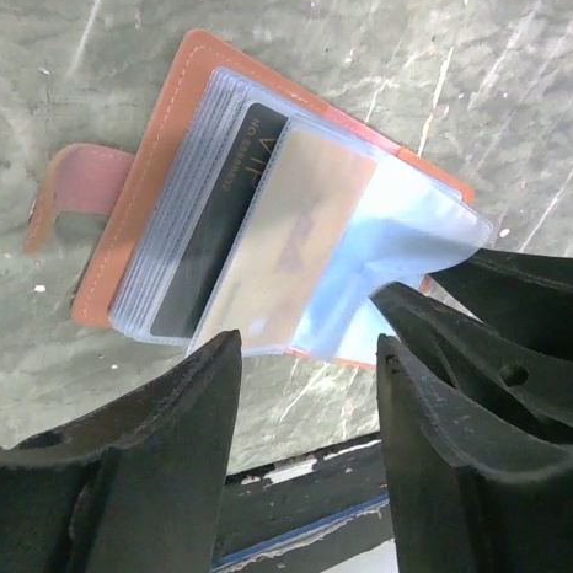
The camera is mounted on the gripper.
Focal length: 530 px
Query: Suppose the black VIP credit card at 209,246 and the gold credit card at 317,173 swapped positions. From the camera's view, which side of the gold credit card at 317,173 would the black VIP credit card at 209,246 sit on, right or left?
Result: right
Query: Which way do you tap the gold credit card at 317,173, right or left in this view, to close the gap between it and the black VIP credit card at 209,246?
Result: left
